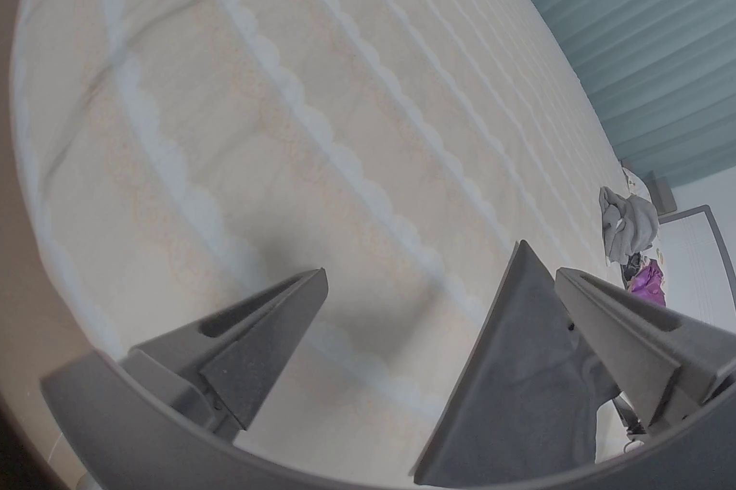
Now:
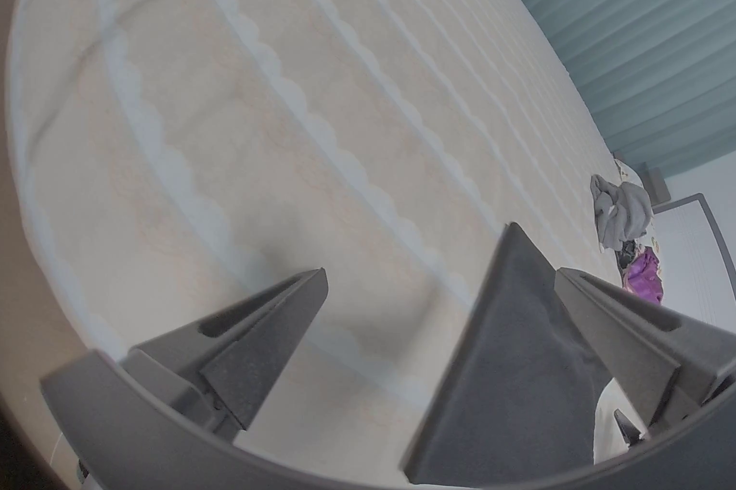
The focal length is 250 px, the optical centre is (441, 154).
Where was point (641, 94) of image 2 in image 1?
[651, 103]
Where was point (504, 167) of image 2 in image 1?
[519, 186]
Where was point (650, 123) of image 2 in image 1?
[658, 132]
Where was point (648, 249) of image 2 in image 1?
[653, 262]
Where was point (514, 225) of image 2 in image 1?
[523, 243]
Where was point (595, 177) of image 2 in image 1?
[603, 190]
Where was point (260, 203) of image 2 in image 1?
[289, 239]
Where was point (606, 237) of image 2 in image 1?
[612, 251]
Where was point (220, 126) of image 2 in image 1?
[245, 160]
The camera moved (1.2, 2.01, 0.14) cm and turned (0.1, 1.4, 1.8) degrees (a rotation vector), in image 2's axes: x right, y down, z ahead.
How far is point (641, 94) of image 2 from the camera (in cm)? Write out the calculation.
In image 1: (651, 103)
Lens distortion: too large to triangulate
Depth ≈ 127.1 cm
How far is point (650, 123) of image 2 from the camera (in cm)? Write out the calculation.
In image 1: (658, 132)
Lens distortion: too large to triangulate
Depth ≈ 133.2 cm
